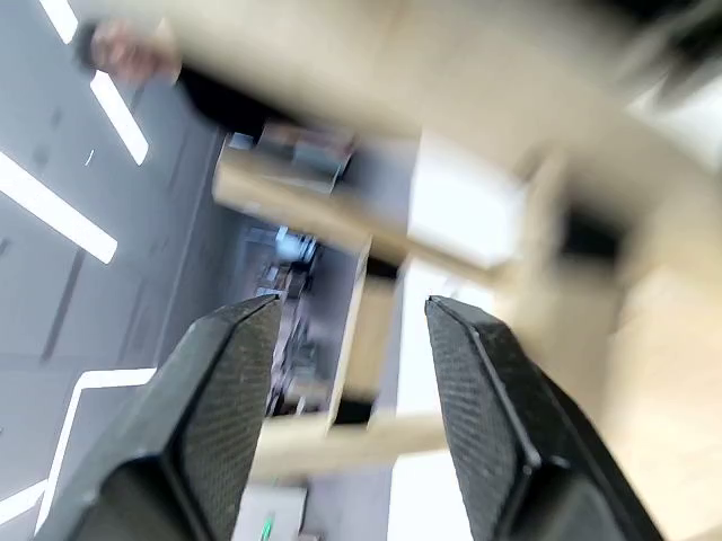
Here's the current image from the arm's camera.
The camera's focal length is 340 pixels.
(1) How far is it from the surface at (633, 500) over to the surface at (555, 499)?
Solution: 1.3cm.
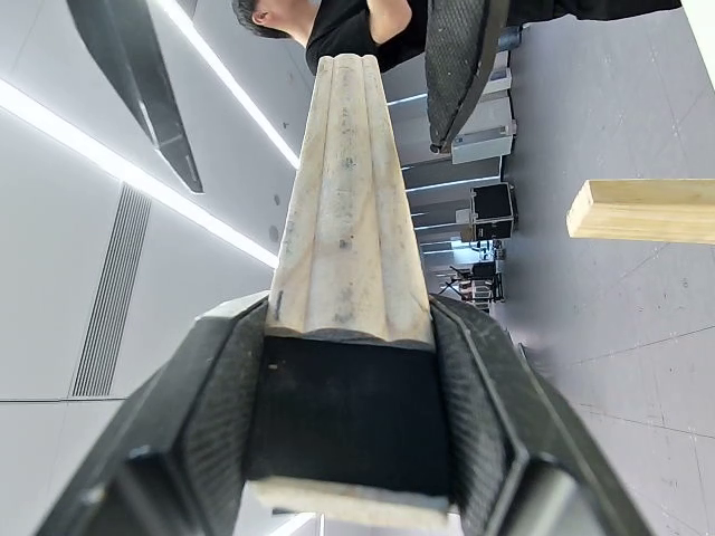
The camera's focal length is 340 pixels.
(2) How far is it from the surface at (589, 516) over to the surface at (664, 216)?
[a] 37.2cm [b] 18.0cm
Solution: [b] 18.0cm
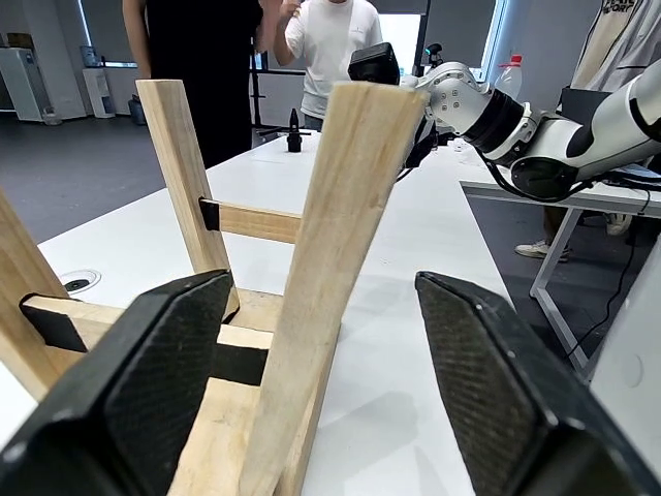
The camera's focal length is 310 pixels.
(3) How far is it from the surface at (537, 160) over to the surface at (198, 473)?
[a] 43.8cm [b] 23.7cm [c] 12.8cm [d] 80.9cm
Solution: [a] 43.8cm
